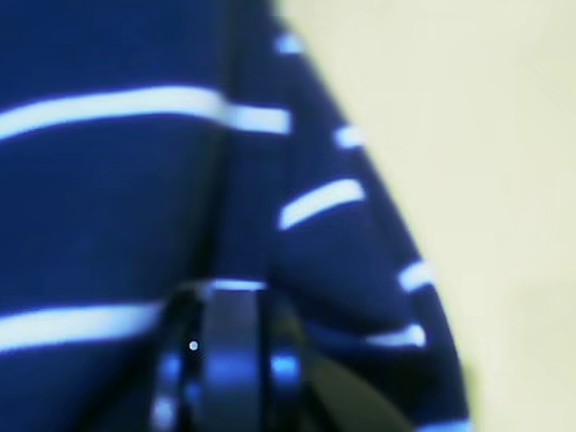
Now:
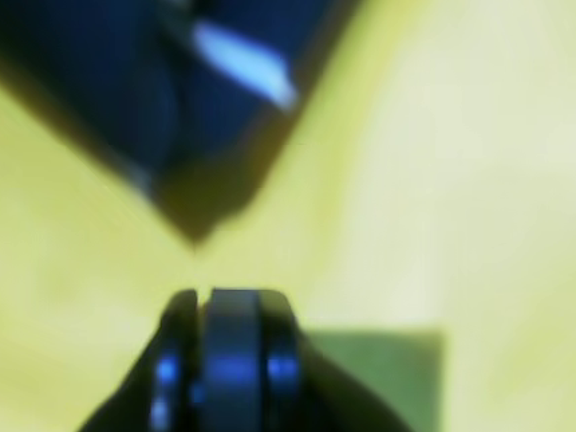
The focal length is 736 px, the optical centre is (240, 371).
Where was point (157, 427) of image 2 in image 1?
on the gripper
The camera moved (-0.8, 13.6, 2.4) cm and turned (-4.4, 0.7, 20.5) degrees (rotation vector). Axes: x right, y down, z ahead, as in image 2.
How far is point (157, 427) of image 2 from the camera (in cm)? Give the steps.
Same point in image 1: it moves with the camera, so can't triangulate
Estimated depth ~ 9.3 cm
